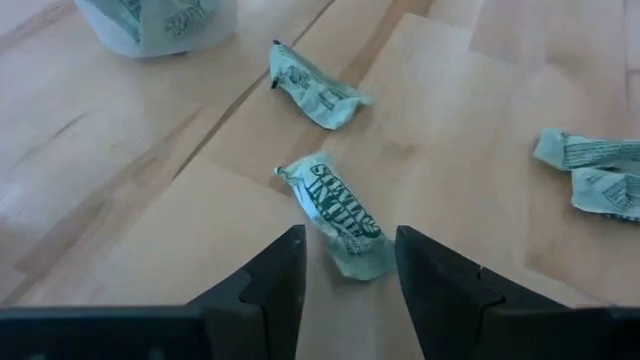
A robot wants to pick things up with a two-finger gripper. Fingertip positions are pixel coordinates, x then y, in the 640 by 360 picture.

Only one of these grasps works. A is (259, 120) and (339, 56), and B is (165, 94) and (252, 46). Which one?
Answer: A

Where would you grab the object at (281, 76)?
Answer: [[267, 114], [337, 60]]

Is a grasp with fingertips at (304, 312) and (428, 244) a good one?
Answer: No

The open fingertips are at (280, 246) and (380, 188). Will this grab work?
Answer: Yes

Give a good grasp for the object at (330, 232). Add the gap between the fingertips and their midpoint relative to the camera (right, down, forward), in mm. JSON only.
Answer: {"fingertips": [[282, 235], [374, 188]], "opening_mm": 40, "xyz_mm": [3, 10, 118]}

